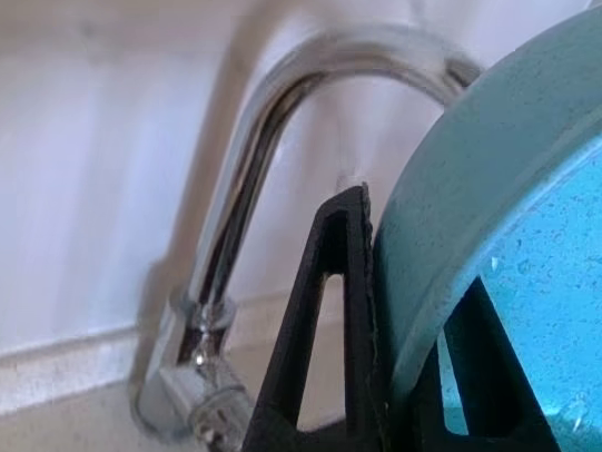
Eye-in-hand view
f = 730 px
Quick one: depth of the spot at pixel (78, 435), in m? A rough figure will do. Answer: Around 0.52m.
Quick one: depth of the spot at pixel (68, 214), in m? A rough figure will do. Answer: Around 0.45m.
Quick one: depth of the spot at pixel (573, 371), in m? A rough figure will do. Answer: Around 0.18m.
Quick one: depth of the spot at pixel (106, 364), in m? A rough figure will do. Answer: Around 0.55m.
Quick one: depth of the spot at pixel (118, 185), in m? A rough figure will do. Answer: Around 0.46m.
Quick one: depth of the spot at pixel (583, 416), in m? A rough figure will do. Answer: Around 0.18m.
